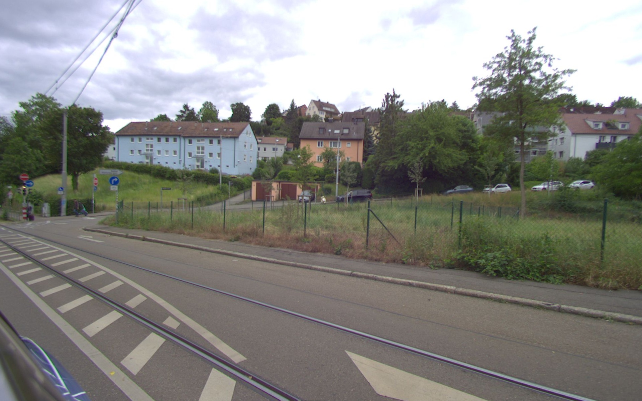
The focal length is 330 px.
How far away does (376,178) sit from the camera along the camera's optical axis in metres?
46.8

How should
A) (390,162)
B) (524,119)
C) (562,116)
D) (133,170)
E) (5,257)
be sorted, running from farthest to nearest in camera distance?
1. (133,170)
2. (390,162)
3. (562,116)
4. (524,119)
5. (5,257)

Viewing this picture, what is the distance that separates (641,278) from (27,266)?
12957mm

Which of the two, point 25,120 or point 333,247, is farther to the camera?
point 25,120

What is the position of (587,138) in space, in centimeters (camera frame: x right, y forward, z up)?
(5337, 6560, 1166)

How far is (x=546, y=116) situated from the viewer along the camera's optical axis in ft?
89.9

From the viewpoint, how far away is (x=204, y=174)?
5688cm

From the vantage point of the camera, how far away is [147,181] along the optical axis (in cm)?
5679

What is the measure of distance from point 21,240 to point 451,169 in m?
43.9

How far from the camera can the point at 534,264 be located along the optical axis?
667 cm

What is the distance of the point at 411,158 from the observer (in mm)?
40288

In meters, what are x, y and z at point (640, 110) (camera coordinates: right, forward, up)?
(68.17, 70.16, 18.24)

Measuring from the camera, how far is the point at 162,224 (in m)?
18.1

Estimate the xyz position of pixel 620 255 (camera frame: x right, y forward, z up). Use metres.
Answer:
(5.71, 6.25, -1.02)

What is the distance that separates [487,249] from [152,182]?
189 ft

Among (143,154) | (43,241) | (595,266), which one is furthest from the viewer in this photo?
(143,154)

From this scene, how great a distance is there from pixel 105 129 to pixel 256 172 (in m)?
27.0

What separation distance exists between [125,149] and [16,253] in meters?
73.7

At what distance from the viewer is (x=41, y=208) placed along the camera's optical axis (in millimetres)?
37766

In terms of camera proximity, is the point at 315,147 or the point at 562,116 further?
the point at 315,147

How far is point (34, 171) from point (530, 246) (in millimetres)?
86045

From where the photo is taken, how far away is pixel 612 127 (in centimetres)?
6570

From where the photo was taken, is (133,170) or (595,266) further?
(133,170)
